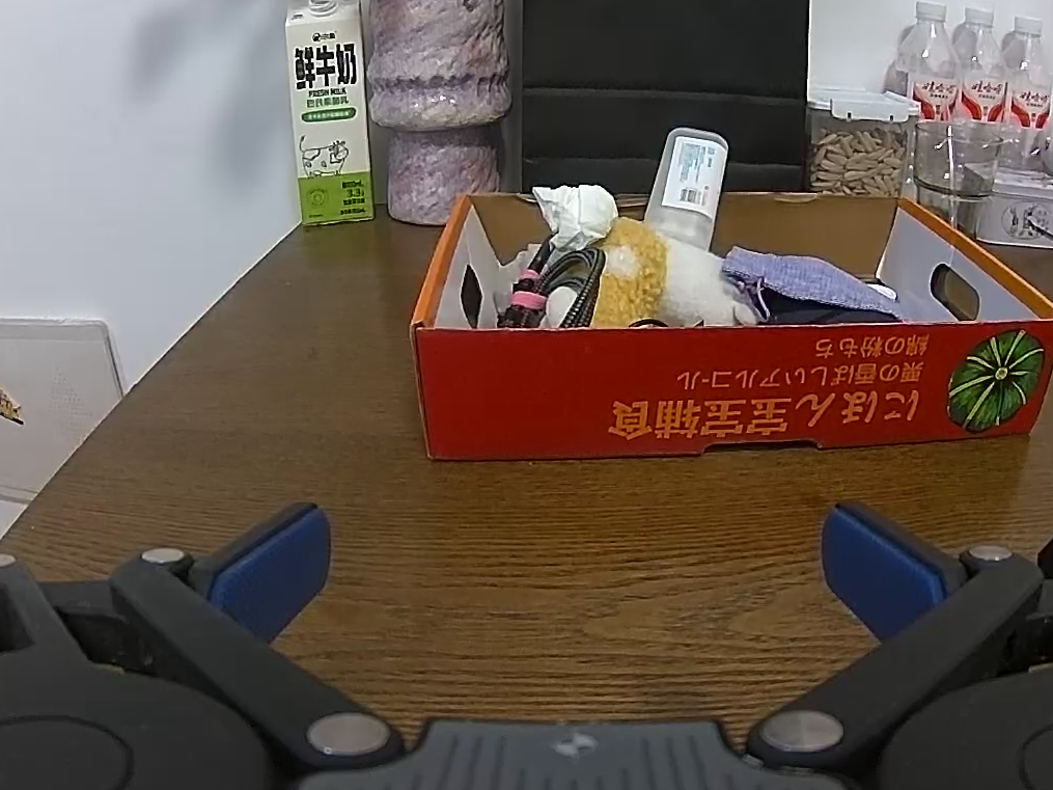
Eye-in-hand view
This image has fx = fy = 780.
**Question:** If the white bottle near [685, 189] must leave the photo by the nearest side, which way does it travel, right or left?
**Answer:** Right.

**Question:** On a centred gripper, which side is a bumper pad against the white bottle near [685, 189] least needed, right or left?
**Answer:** Left.

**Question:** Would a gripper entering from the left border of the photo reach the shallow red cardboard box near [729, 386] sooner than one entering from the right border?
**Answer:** No.

